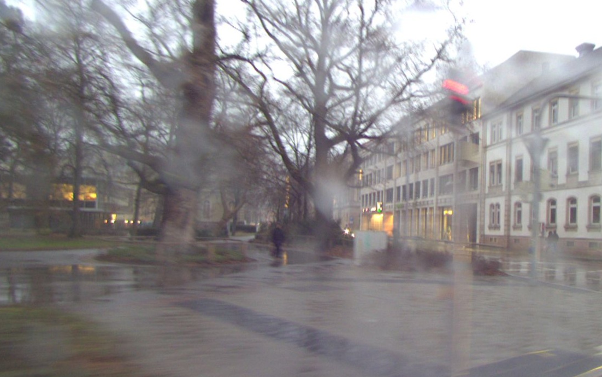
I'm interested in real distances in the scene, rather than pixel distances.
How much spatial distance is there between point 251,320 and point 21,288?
10.2 ft

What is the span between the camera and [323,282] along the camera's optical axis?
44.4 feet

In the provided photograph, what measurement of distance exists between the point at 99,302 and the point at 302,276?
6.56 metres

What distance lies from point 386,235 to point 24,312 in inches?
717

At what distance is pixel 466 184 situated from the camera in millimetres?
56409

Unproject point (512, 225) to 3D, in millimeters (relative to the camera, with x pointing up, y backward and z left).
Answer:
(-3095, -45890, -18534)

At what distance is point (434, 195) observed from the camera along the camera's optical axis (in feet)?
213

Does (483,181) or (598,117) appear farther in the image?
(483,181)

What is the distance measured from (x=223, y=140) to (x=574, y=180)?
2849 centimetres

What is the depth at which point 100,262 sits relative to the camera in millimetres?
19513

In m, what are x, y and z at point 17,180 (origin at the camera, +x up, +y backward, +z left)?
(0.59, -57.37, 27.91)

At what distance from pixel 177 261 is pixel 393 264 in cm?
769

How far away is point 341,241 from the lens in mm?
34602

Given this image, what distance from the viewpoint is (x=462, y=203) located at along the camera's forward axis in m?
57.4

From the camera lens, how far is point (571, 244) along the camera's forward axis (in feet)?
122

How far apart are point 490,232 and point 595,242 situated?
14.9 metres

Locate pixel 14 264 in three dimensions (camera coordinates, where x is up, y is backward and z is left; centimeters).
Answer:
(-239, -1842, 918)

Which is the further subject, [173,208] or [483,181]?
[483,181]

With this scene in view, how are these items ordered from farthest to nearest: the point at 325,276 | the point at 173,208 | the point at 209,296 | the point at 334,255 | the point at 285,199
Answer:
the point at 285,199, the point at 334,255, the point at 173,208, the point at 325,276, the point at 209,296

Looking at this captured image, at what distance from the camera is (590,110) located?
36.1 meters

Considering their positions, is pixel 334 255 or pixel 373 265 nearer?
pixel 373 265

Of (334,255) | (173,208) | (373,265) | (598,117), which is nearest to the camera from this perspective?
(373,265)

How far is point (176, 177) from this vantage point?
853 inches
